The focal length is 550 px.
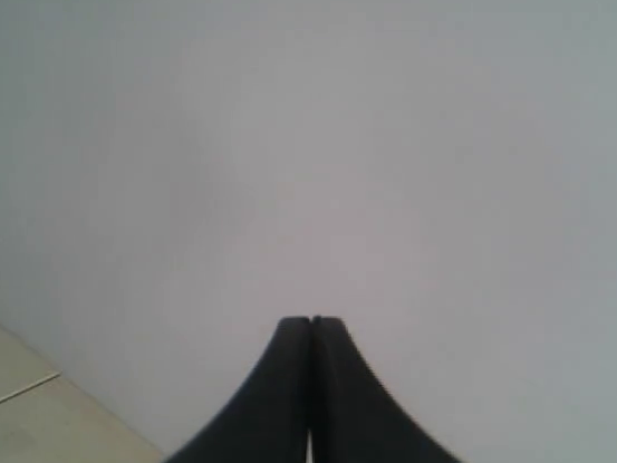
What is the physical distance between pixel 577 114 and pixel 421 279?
230mm

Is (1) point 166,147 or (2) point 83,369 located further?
(2) point 83,369

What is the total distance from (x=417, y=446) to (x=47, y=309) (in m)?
0.782

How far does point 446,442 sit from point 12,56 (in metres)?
0.703

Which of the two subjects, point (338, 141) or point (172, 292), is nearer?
point (338, 141)

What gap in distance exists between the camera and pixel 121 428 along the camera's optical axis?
0.756 m

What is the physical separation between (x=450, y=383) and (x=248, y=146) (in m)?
0.353

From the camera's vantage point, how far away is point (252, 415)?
0.079m

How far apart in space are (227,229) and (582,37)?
0.428 metres

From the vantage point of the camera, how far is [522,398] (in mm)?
609

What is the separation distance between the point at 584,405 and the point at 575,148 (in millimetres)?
272

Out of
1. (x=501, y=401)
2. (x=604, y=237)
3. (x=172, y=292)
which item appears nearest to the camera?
(x=604, y=237)

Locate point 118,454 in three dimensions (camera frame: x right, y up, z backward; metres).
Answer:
(-0.239, -0.281, -0.712)

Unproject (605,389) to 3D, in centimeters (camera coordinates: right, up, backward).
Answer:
(31.0, -16.5, -58.5)

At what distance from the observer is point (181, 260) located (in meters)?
0.689

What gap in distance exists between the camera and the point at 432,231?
59.8 centimetres

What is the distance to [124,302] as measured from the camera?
2.376 feet

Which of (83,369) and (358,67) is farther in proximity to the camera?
(83,369)

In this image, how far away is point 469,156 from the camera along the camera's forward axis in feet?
1.870

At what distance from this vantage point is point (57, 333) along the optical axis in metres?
0.760

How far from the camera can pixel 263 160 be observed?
0.631 m

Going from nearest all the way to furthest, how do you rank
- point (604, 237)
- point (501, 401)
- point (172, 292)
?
point (604, 237) → point (501, 401) → point (172, 292)

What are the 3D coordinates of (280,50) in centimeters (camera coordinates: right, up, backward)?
(-3.1, 20.0, -60.2)
